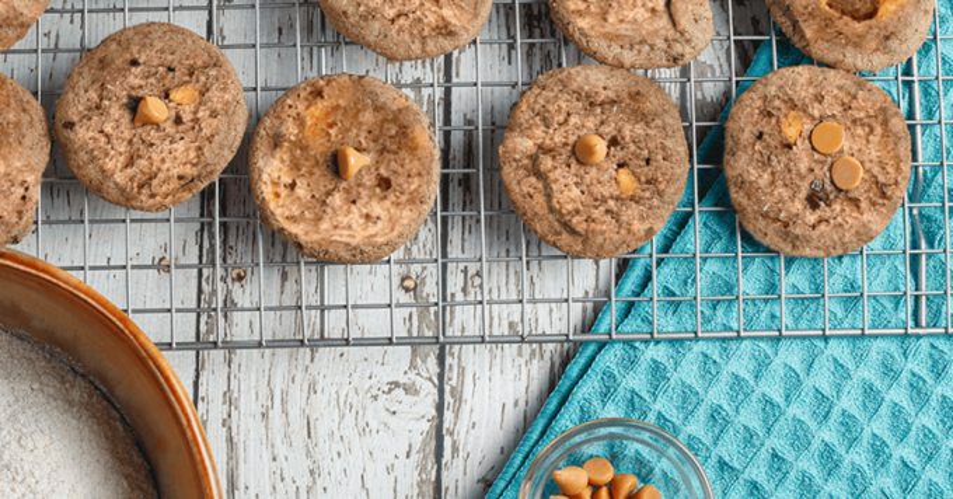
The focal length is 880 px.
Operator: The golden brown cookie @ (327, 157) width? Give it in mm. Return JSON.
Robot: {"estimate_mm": 59}
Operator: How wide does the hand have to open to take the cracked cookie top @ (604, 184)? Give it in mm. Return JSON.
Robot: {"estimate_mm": 59}
